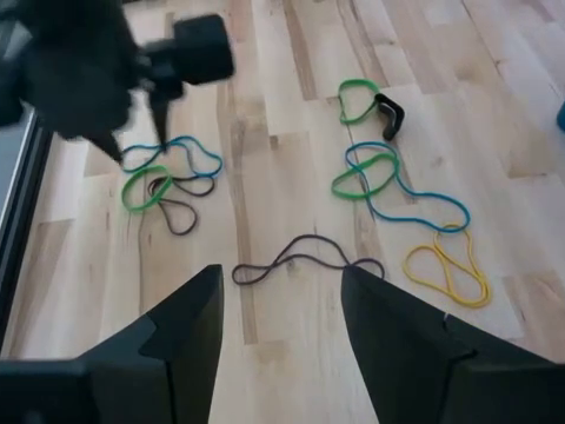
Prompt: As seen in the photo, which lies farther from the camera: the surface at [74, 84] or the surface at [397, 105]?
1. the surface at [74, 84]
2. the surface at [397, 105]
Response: 2

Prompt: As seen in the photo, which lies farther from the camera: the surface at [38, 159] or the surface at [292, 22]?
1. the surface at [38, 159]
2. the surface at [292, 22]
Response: 2

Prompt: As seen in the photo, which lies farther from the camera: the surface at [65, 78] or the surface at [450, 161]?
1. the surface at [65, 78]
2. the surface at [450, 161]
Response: 2

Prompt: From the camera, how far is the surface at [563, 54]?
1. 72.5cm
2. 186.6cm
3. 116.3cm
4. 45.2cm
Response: 4

